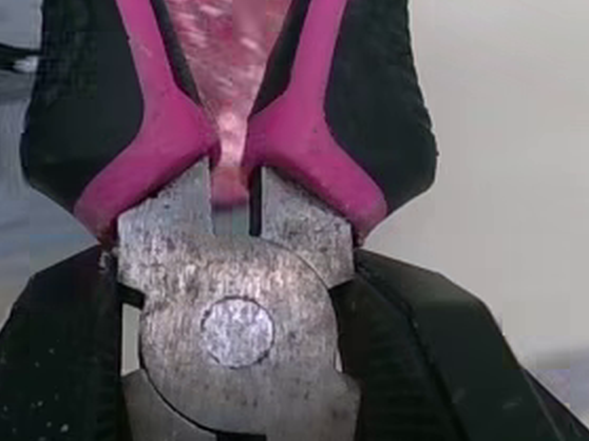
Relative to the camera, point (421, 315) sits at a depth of 7.7 centimetres.
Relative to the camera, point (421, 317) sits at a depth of 7.7 centimetres.
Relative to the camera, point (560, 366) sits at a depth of 22.1 centimetres.
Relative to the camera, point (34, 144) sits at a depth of 9.0 centimetres.
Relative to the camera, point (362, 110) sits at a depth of 9.2 centimetres.
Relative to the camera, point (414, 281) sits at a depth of 8.5 centimetres.
